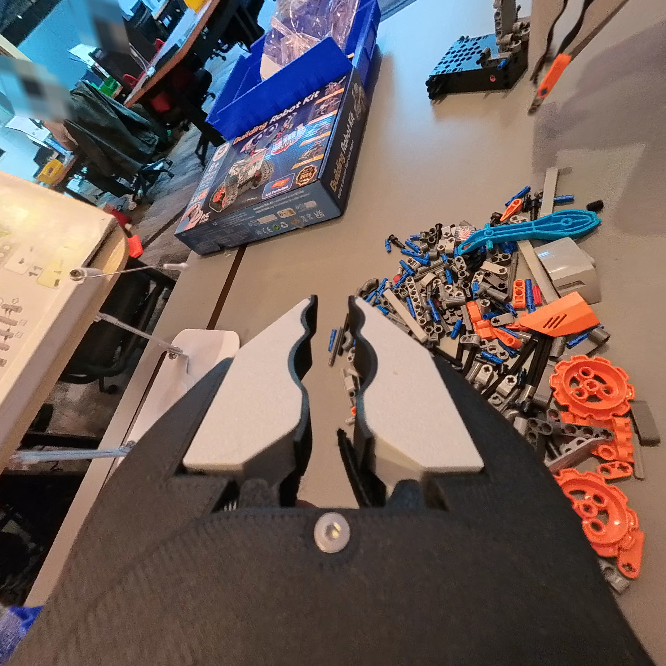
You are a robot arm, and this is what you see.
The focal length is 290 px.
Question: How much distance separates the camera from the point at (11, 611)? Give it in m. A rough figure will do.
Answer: 0.23

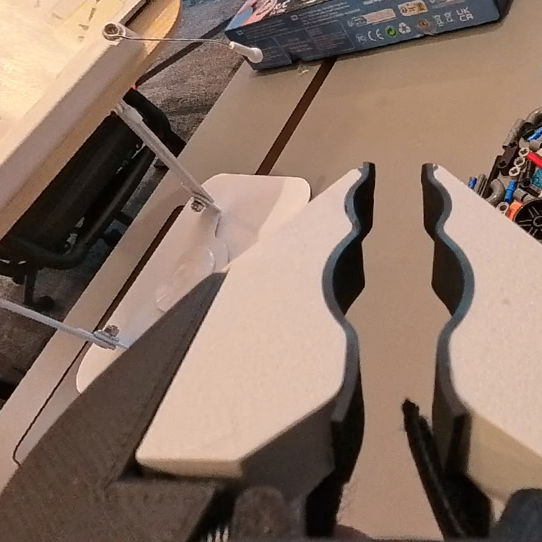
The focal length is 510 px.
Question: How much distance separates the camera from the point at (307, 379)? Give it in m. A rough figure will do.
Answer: 0.08

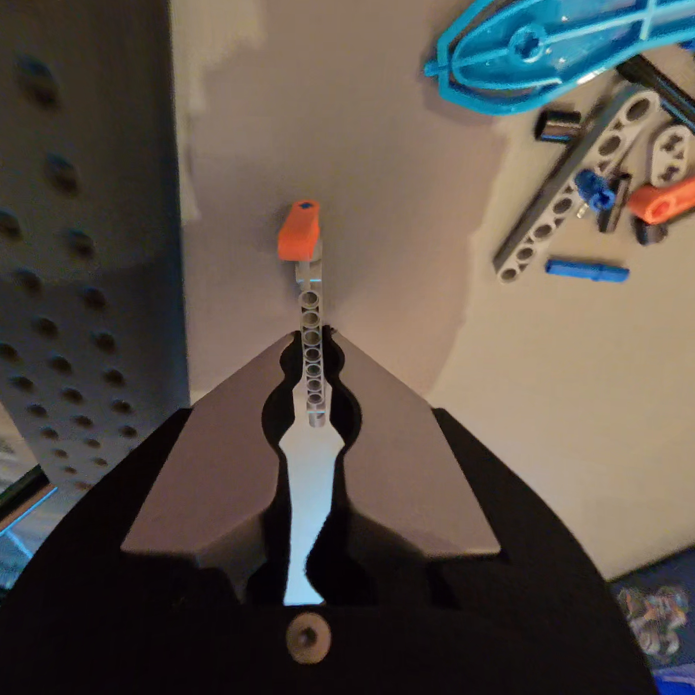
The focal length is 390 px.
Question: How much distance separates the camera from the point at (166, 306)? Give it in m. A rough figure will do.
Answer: 0.15

